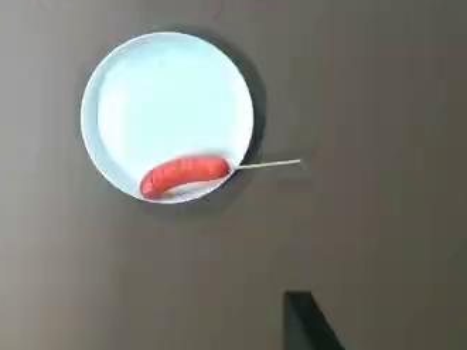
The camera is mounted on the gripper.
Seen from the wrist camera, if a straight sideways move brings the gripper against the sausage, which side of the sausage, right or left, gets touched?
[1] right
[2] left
2
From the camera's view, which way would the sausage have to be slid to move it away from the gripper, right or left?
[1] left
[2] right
2
